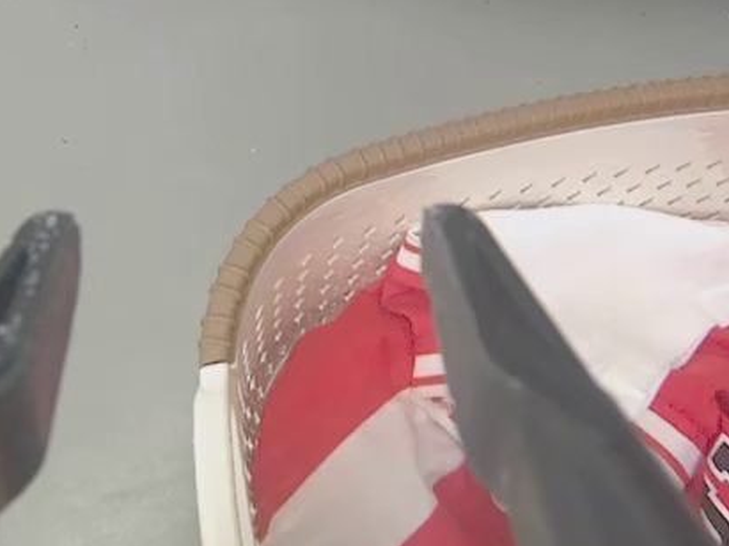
Distance of the spot at column 217, row 165 relative to the spot at column 112, row 162?
A: 0.352 meters
B: 0.187 meters
C: 0.100 meters
D: 0.053 meters
D
What is the depth separation between the spot at column 341, row 366 and the spot at column 112, row 162, the farther of the two?
A: 0.166 meters
B: 0.241 meters
C: 0.114 meters
D: 0.078 meters
D
I'd like the distance from the camera to the spot at column 295, row 429.
A: 0.660 meters
B: 1.291 meters
C: 0.338 meters
D: 0.173 meters
C
How far from the spot at column 295, row 429 is the spot at column 293, row 440? Report lengths in meters.
0.004 meters.
The spot at column 618, row 2 to the spot at column 341, row 366, how far?
A: 0.279 meters
B: 0.540 meters
A
Give me the range from the camera to the spot at column 618, row 2.
A: 0.824 meters
B: 0.490 meters
B
